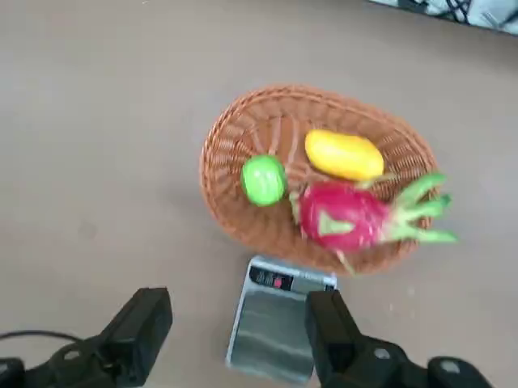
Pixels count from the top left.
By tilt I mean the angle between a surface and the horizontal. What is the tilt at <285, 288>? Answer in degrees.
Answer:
1
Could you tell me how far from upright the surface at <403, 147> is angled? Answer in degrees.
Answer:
30
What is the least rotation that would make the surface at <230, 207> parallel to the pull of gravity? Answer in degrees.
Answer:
30
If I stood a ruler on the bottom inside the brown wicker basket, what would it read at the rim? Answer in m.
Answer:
0.058
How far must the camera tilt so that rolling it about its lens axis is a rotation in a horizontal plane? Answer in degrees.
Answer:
6
